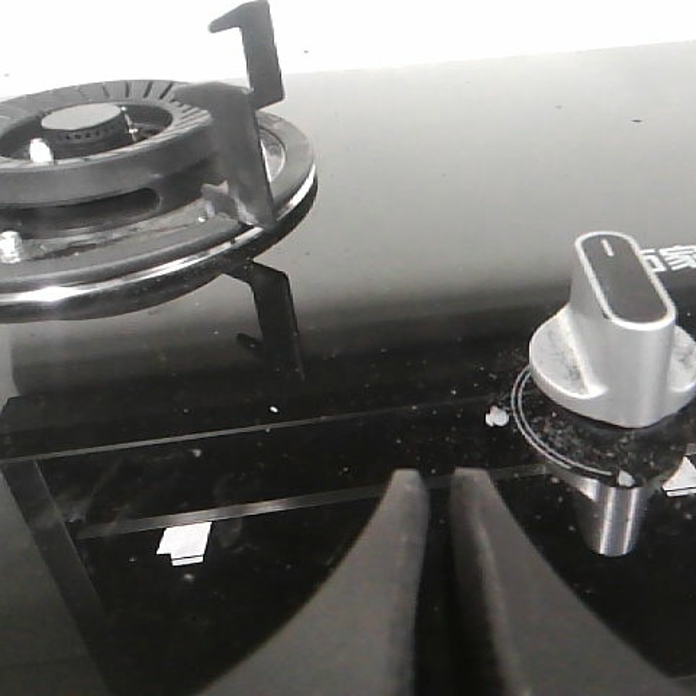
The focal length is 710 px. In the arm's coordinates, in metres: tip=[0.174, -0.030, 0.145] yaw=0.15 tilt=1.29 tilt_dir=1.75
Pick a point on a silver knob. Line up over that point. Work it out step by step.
Silver knob: at (616, 347)
Where the gripper would land: (448, 641)
Gap right in the image ~ 0.039 m
Gap up in the image ~ 0.051 m
Image right, in the arm's axes = (cos(yaw), sin(yaw)) = (cos(0.15), sin(0.15)) = (0.989, 0.149)
Image up, in the arm's axes = (-sin(yaw), cos(yaw)) = (-0.149, 0.989)
Move = gap right * image right + gap up * image up = 0.039 * (0.989, 0.149) + 0.051 * (-0.149, 0.989) = (0.031, 0.056) m
Goal = tip + move = (0.174, -0.030) + (0.031, 0.056) = (0.205, 0.026) m
Distance to move = sqrt(0.031**2 + 0.056**2) = 0.064 m
Lined up to begin with (within 0.02 m)? 0.064 >= 0.02, so no
